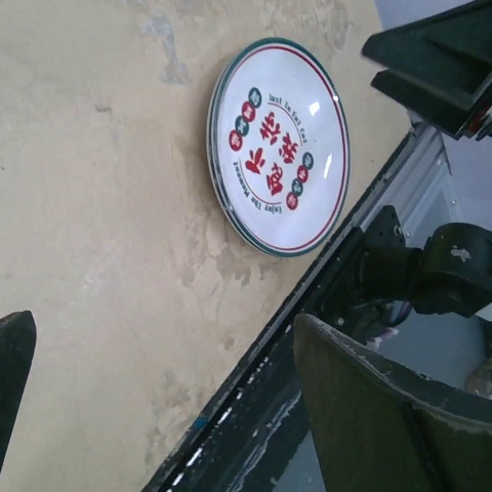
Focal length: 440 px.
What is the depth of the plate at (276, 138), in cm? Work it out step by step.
True size ≈ 19.7 cm
Edge pixels: (278, 38), (278, 255)
Apparent size = 255 - 38 = 217 px
Depth = focal length · true size / apparent size = 440 · 19.7 / 217 = 39.9 cm
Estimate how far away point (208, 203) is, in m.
0.390
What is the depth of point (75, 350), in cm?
31.4
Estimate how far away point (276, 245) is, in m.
0.416
